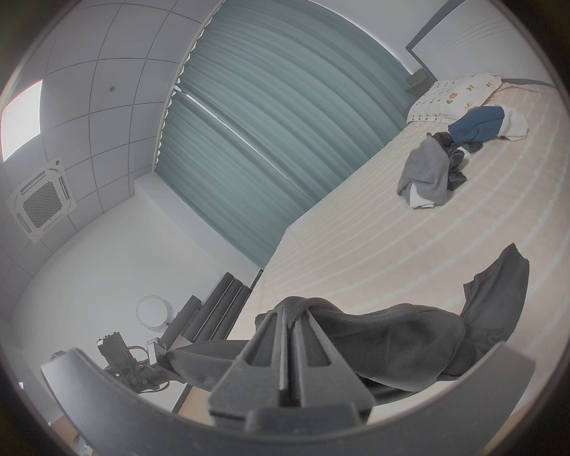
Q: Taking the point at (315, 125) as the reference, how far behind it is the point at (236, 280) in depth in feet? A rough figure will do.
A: I'd say 4 ft.
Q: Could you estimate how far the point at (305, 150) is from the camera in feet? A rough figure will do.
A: That's 5 ft.
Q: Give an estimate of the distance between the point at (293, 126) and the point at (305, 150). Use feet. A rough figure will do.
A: Around 1 ft, point to point.
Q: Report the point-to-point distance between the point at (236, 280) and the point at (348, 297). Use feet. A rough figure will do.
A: I get 8 ft.
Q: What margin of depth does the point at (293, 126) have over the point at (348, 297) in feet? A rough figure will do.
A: 3 ft more distance.
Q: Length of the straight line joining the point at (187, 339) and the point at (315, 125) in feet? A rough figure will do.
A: I'd say 10 ft.
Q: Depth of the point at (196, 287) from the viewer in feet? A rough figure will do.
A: Depth: 7 ft.
